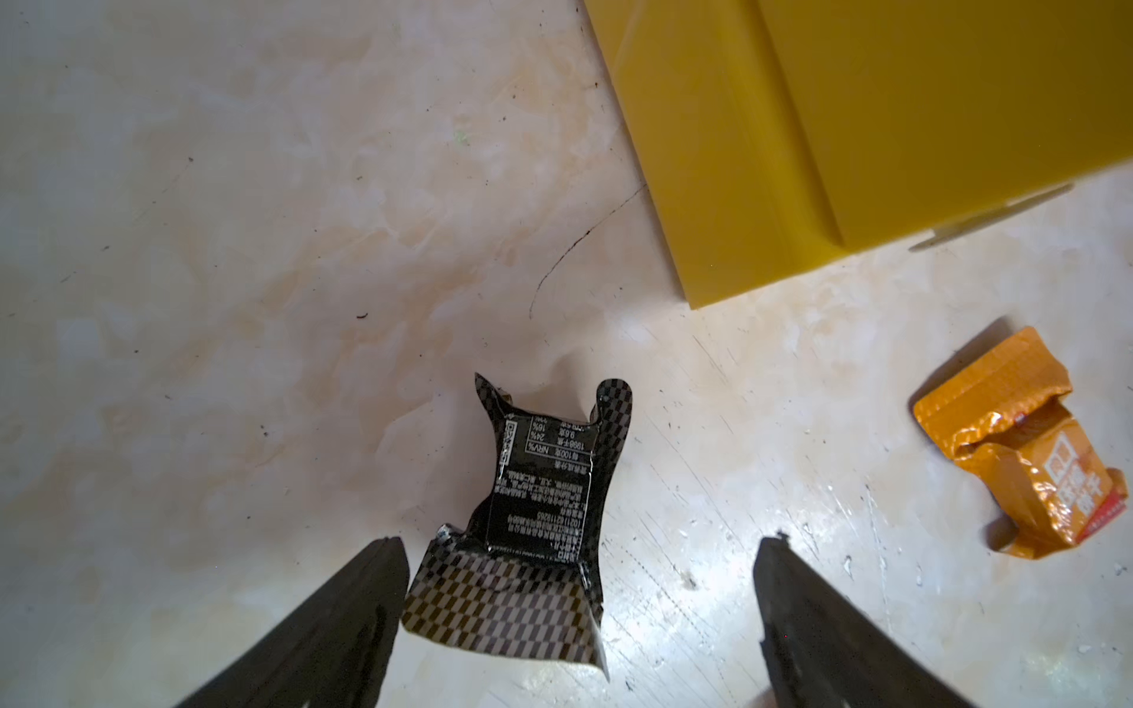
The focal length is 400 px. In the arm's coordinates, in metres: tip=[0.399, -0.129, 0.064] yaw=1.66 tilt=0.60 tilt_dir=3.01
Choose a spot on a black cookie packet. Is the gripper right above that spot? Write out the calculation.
Black cookie packet: at (505, 591)
Where the gripper would land: (556, 517)
Gap right in the image ≈ -0.017 m
Gap up in the image ≈ -0.021 m
Image right, in the arm's axes = (cos(yaw), sin(yaw)) = (cos(1.66), sin(1.66)) = (-0.089, 0.996)
Image up, in the arm's axes = (-sin(yaw), cos(yaw)) = (-0.996, -0.089)
Move = gap right · image right + gap up · image up = -0.017 · (-0.089, 0.996) + (-0.021) · (-0.996, -0.089) = (0.022, -0.015) m
Target = tip + move = (0.399, -0.129) + (0.022, -0.015) = (0.421, -0.144) m
Length of the move = √(0.022² + (-0.015)²) = 0.027 m
Lined up (within 0.02 m)? 0.027 ≥ 0.02, so no
